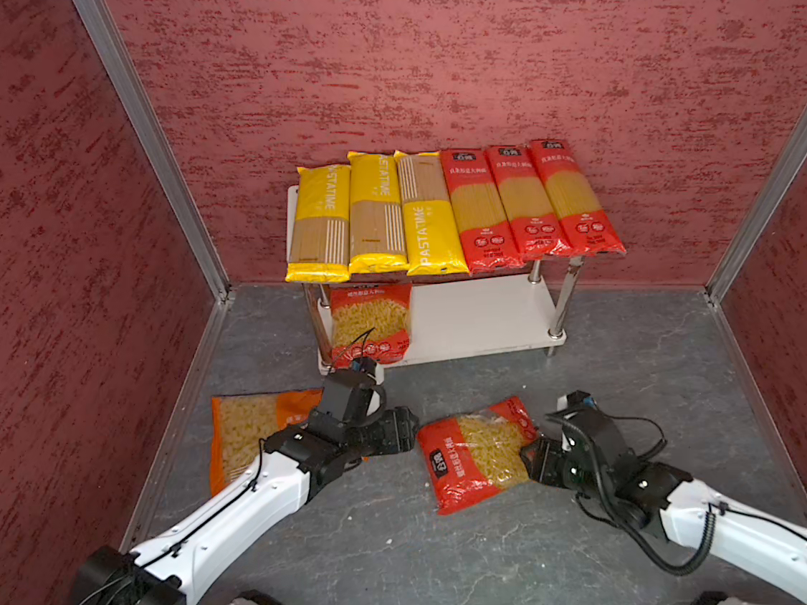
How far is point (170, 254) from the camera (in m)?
1.06
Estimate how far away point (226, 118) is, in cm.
94.4
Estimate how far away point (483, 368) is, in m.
1.08
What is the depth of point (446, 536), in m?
0.87
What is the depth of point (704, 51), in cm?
85.2
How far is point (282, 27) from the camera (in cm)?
82.3
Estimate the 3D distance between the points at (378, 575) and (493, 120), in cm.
80.5
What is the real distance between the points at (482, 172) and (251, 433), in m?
0.62
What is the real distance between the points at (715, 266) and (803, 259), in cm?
24.3
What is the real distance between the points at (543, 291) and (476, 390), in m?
0.28
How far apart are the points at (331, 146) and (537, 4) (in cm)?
42.7
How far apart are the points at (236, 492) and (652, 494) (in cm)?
46.0
